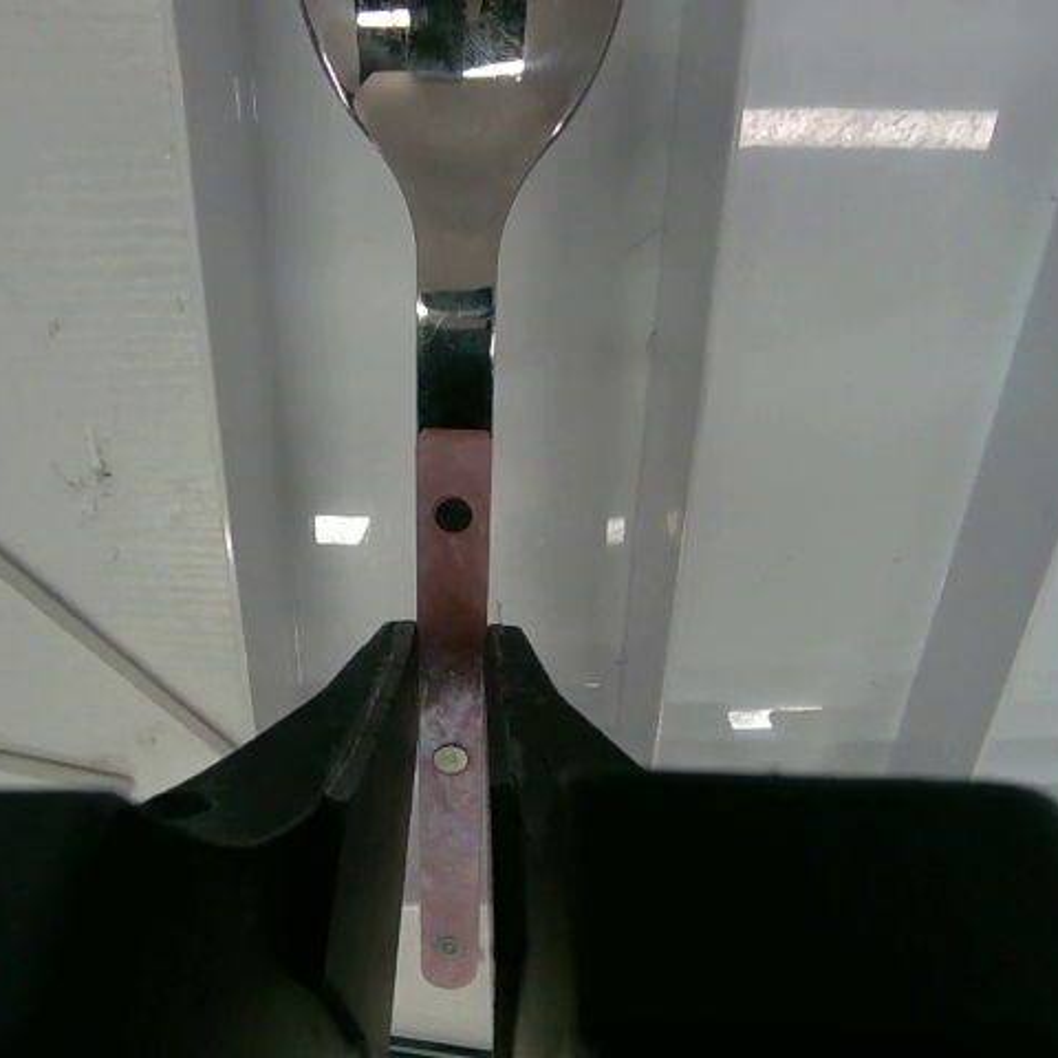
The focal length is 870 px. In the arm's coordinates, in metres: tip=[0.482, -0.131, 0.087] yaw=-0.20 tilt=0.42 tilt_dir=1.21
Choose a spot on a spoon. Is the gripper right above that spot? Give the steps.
Spoon: pixel (459, 87)
Going straight down, the gripper lands at: (446, 640)
Offset right in the image: about 0.003 m
Offset up in the image: about 0.085 m
Image right, in the arm's axes = (cos(yaw), sin(yaw)) = (cos(-0.20), sin(-0.20)) = (0.980, -0.199)
Image up, in the arm's axes = (-sin(yaw), cos(yaw)) = (0.199, 0.980)
Move = offset right * image right + offset up * image up = 0.003 * (0.980, -0.199) + 0.085 * (0.199, 0.980) = (0.020, 0.083) m
New position = tip + move = (0.482, -0.131) + (0.020, 0.083) = (0.502, -0.048) m
Distance to move = sqrt(0.020^2 + 0.083^2) = 0.085 m
Lined up (within 0.02 m)? 0.085 >= 0.02, so no
